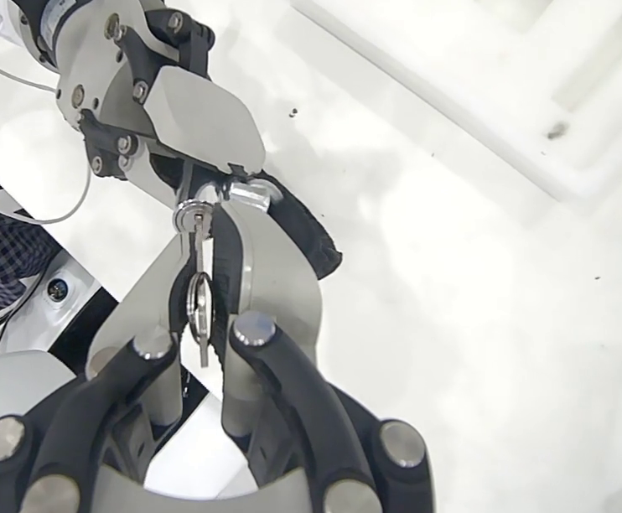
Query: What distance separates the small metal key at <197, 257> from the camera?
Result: 0.110 m
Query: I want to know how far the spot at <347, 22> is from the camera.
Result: 0.346 m
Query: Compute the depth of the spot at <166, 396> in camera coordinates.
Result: 0.081 m
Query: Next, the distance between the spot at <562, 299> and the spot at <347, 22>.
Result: 0.310 m
